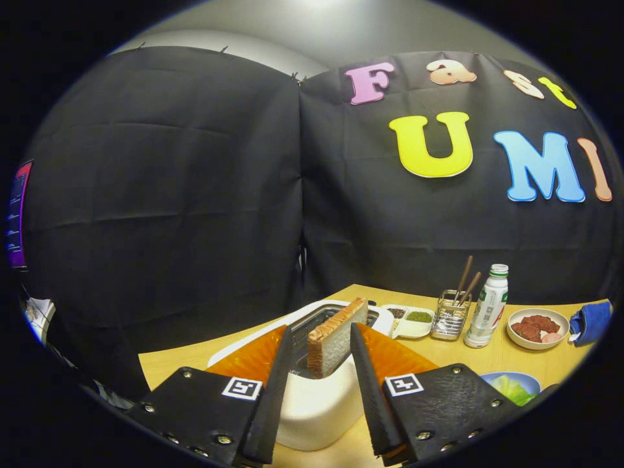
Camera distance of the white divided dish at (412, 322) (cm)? 43.6
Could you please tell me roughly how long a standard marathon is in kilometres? A standard marathon is about 42.2 kilometres long.
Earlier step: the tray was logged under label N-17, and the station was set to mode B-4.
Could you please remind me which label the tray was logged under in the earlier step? The tray was logged under label N-17.
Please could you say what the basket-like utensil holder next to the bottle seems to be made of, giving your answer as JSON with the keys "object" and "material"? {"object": "utensil holder", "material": "metal"}
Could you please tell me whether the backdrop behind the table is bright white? No, the backdrop behind the table is black.
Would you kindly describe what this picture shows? A two-fingered gripper holds what looks like a slice of bread over a white appliance on a wooden table, with a bottle, dishes of food and a utensil holder nearby, in front of a black curtain with colourful letters.
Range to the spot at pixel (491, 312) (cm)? 26.4
